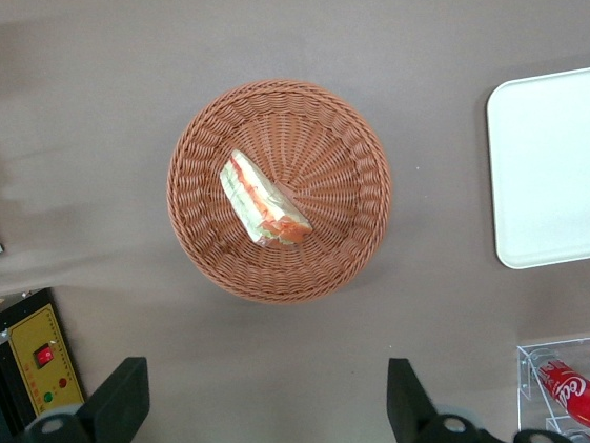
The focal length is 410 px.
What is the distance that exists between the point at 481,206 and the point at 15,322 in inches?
25.95

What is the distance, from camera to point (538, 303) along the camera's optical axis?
1.978 ft

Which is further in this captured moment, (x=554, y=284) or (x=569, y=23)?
(x=554, y=284)

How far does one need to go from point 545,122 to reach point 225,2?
0.462 meters

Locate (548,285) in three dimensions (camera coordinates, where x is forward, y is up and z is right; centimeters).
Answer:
(59.8, -9.6, 37.9)

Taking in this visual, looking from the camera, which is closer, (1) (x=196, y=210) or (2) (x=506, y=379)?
(1) (x=196, y=210)

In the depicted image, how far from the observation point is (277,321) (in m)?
0.621

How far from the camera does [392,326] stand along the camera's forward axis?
0.617m

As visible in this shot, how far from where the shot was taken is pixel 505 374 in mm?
624

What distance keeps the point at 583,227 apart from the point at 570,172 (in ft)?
0.278

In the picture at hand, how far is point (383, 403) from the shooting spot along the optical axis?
64.0cm

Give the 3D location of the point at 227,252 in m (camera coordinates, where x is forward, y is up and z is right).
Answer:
(0.588, -0.044, -0.097)

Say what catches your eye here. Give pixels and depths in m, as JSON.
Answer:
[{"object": "basket", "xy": [199, 186], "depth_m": 0.567}, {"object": "tray", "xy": [568, 164], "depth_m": 0.564}, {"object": "sandwich", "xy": [263, 199], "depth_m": 0.484}]

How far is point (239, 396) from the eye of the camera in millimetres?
645

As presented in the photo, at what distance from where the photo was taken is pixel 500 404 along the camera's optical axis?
2.078ft

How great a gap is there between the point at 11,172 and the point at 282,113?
1.320 feet

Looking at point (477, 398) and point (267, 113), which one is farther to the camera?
point (477, 398)

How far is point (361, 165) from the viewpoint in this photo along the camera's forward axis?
1.822ft
